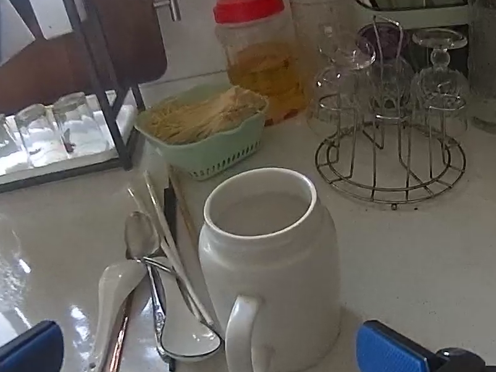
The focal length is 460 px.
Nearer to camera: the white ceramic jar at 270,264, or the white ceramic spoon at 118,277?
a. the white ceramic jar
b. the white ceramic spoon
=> a
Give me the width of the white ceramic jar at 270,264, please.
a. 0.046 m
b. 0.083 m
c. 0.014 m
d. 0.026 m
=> b
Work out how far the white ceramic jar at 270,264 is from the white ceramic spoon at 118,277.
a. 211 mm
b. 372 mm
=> a
